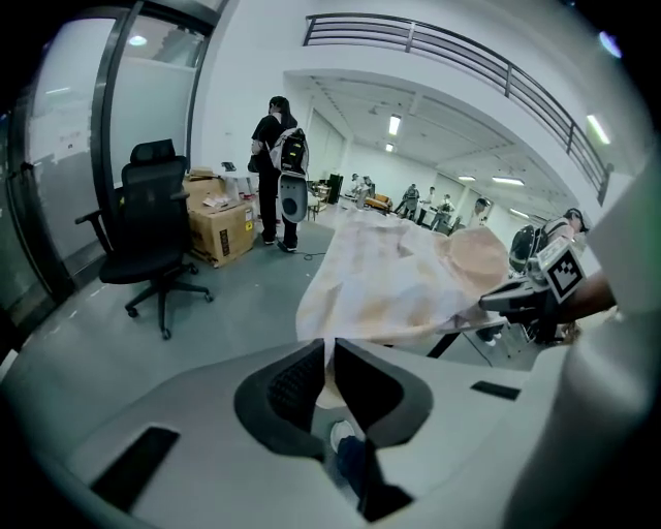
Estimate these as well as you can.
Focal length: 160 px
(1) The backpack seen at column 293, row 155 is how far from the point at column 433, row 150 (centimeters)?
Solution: Just about 495.8 centimeters.
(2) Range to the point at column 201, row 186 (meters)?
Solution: Looks like 1.121 meters.
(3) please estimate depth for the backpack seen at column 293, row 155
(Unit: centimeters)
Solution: The backpack seen at column 293, row 155 sits about 116.9 centimeters away.
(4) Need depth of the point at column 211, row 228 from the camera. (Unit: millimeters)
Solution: I'd estimate 1014 millimeters.
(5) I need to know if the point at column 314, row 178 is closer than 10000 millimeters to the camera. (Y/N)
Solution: Y
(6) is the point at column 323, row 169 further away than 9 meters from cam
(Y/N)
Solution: N
